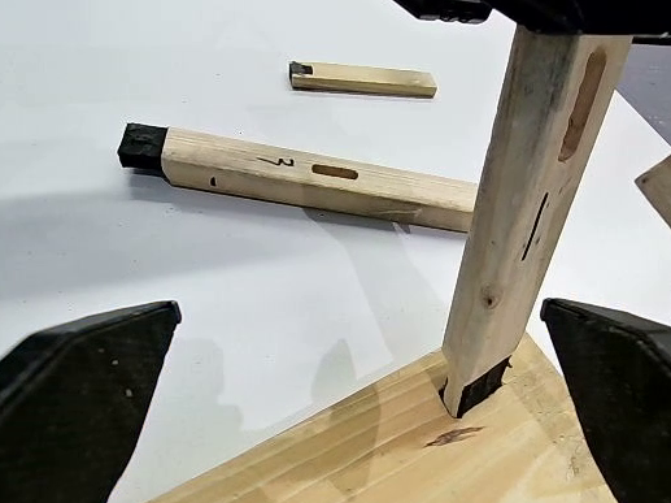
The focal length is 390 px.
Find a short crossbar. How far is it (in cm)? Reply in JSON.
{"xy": [364, 78], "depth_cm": 35.0}
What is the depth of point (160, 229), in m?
0.24
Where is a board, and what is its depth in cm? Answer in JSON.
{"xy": [441, 491], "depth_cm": 17.0}
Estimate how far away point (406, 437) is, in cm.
18.0
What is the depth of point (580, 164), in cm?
14.1
